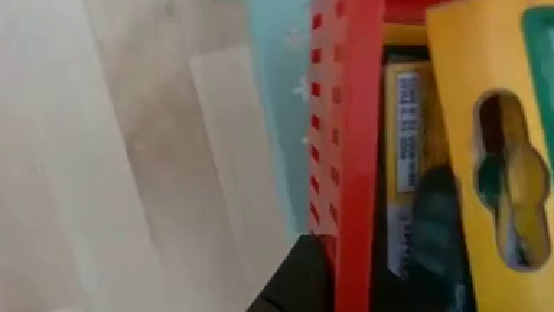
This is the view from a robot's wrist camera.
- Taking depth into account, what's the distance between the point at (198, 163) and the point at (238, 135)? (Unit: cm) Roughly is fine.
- 3 centimetres
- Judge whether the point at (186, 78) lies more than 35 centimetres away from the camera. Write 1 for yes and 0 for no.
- 0
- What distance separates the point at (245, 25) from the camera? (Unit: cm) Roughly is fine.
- 28 centimetres
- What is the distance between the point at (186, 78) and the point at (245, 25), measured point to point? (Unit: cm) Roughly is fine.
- 5 centimetres
